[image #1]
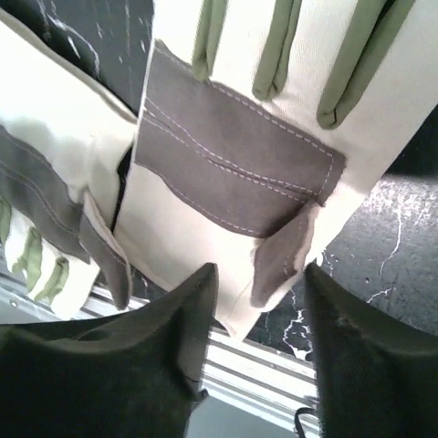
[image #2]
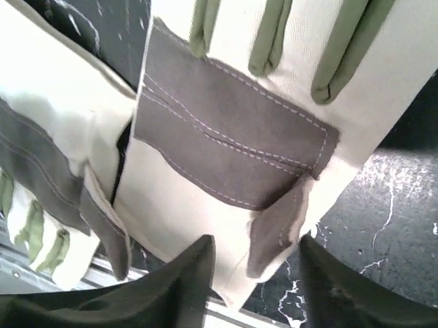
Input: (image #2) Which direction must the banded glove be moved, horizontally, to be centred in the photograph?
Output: right
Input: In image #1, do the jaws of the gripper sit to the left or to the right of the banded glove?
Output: right
